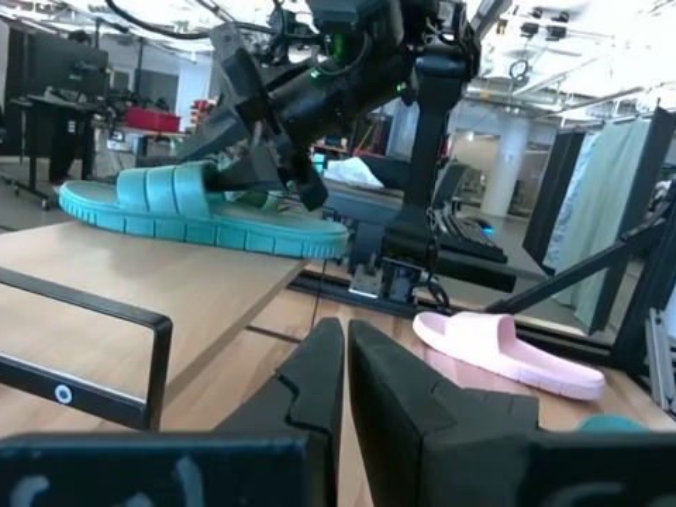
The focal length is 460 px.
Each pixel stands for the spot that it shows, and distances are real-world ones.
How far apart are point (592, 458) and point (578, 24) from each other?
4.610m

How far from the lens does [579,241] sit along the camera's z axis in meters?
3.356

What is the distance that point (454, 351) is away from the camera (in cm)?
58.9

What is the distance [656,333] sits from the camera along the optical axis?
67.5 cm

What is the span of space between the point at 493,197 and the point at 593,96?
1225 millimetres

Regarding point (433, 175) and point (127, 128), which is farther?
point (127, 128)

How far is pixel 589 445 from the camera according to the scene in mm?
36

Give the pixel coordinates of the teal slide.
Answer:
(188, 211)

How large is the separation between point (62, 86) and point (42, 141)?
504 mm

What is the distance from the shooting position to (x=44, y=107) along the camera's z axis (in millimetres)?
3225

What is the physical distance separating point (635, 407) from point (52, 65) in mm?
3838

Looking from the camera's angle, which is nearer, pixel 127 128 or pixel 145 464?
pixel 145 464

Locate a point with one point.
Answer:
(341, 373)

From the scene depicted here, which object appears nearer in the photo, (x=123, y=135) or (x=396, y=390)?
(x=396, y=390)

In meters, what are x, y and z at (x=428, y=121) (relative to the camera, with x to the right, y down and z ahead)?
(0.126, -0.185, 0.652)

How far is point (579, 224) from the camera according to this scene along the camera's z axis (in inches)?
132.23

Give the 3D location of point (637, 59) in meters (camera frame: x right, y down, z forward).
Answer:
(2.376, -1.545, 3.805)

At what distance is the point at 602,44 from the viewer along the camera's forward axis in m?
3.827

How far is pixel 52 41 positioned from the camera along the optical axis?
307.6cm
